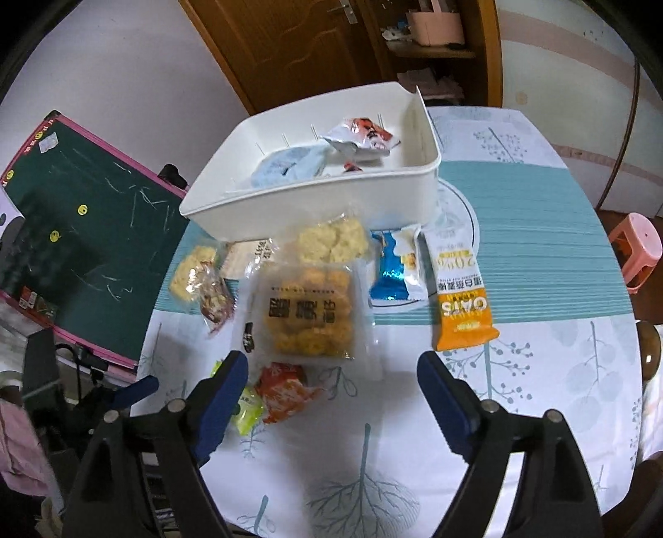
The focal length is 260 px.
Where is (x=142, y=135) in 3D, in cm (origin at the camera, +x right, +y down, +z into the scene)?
(-74.7, -59.1, 65.4)

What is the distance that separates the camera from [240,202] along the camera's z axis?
0.24m

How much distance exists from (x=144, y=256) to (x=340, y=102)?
22.60 inches

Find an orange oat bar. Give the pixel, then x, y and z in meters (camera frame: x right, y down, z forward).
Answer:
(460, 298), at (0.103, 0.011, 0.186)

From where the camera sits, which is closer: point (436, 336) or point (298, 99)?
point (436, 336)

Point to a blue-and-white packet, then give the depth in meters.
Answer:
[393,269], 0.214 meters

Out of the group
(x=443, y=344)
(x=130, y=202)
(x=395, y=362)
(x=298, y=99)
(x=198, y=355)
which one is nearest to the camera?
(x=443, y=344)

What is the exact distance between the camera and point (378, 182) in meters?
0.20

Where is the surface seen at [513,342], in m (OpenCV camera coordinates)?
(0.153, 0.048, 0.170)

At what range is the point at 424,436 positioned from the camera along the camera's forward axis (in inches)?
6.36

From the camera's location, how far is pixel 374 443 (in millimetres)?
171

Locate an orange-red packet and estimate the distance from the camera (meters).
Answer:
[284,389], 0.187 meters

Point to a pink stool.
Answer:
[638,248]

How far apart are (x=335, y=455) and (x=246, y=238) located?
0.878 ft

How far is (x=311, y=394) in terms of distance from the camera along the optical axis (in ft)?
0.64

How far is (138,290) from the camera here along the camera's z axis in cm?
49.5

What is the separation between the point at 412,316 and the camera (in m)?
0.21

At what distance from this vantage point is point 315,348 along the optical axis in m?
0.18

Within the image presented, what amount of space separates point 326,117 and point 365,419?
16.76 inches

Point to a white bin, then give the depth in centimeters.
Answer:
(315,198), 22.7 centimeters

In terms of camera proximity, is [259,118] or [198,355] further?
[259,118]

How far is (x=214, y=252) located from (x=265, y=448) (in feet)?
0.80
